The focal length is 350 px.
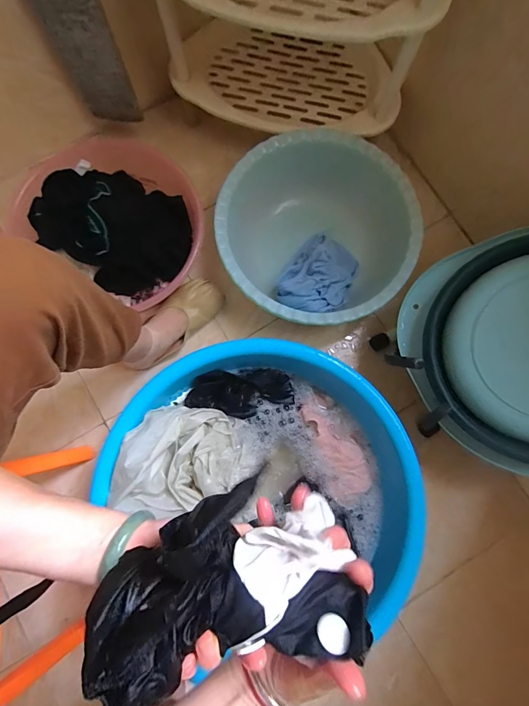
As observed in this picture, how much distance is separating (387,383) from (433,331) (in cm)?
20.2

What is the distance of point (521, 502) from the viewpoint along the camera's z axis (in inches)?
25.24

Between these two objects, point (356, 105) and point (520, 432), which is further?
point (356, 105)

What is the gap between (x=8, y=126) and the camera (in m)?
0.70

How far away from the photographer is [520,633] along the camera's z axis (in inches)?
25.38

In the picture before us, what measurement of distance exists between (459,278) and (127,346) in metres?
0.52

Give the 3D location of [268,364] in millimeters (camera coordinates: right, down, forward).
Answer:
(7, 20, 622)

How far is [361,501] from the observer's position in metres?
0.60

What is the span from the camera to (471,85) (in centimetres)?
61.9

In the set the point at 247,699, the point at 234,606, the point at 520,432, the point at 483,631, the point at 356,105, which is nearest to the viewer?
the point at 234,606

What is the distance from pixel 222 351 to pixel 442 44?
2.095 feet

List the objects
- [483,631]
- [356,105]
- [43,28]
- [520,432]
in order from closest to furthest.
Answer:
[520,432] → [43,28] → [483,631] → [356,105]

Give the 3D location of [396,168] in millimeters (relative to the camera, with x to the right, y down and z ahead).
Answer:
(254, -356, 672)

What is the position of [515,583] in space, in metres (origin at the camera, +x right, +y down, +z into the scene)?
(0.463, 0.425, 0.645)

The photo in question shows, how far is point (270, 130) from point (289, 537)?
0.77 m

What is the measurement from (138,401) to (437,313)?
1.627 feet

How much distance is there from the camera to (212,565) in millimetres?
242

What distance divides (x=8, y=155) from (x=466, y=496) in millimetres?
1164

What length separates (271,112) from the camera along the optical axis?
732mm

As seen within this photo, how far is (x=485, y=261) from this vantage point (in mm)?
541

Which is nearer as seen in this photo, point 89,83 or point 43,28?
point 43,28

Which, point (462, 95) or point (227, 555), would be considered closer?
point (227, 555)

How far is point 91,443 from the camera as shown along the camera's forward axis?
70.3cm
